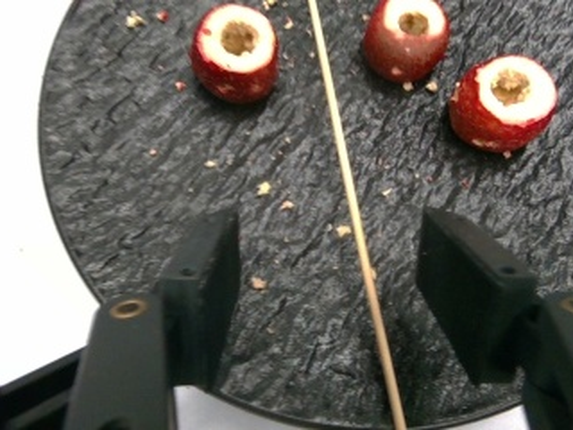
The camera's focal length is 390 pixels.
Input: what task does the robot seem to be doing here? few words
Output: putting food on a skewer
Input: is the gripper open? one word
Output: yes
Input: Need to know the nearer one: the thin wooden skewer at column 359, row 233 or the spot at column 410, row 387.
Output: the spot at column 410, row 387
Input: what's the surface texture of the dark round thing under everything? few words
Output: rough, rippled, slate-like
